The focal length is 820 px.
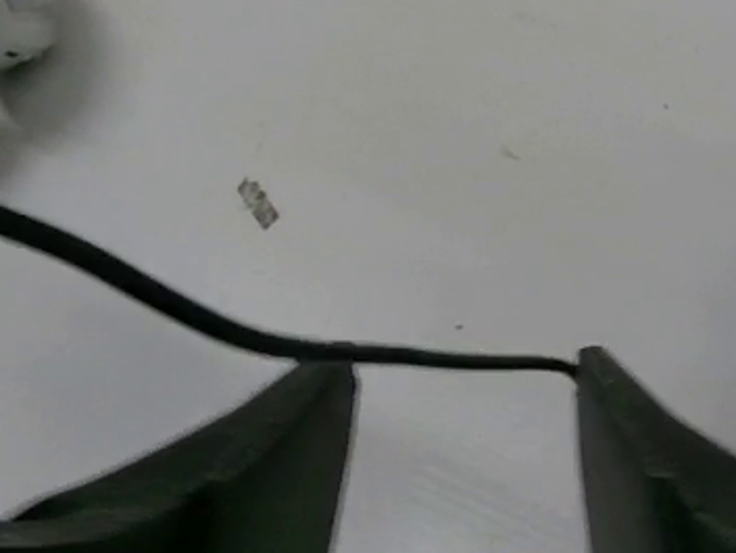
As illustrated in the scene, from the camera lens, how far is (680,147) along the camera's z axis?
0.335m

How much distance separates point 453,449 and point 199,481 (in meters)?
0.217

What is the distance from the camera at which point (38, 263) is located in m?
0.391

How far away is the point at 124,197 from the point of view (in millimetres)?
399

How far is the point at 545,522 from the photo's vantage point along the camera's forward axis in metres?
0.274

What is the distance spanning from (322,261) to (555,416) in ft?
0.393

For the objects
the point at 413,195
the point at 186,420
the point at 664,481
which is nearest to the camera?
the point at 664,481

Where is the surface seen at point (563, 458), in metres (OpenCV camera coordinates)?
(0.069, 0.064, 0.283)

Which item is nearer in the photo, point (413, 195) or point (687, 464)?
point (687, 464)

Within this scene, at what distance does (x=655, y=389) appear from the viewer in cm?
28.6

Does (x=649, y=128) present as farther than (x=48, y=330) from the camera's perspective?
No

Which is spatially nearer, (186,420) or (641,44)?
(186,420)

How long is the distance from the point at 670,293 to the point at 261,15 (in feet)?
0.865

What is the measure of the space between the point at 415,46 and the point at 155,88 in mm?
135

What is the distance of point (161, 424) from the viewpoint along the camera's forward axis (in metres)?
0.332

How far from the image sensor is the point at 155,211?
15.35 inches

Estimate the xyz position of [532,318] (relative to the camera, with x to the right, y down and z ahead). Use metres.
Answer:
(0.064, 0.016, 0.313)

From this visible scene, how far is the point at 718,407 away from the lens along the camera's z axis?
0.905 feet

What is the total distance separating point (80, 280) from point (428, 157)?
162 mm

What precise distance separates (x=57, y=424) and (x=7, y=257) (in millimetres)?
94

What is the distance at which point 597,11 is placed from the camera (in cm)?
38.6

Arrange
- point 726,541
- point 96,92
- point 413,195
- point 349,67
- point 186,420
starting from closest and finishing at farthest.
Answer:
point 726,541 < point 186,420 < point 413,195 < point 349,67 < point 96,92

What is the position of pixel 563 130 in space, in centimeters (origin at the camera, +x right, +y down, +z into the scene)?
(8.7, -6.5, 35.4)
